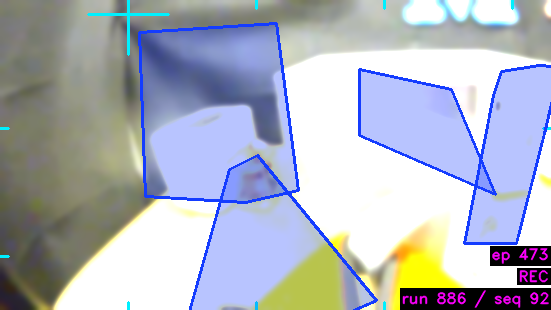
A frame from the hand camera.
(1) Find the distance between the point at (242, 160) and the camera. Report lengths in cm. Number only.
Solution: 54.8
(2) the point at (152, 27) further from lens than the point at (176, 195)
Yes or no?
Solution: yes
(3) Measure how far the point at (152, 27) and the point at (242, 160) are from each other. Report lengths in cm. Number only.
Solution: 61.6
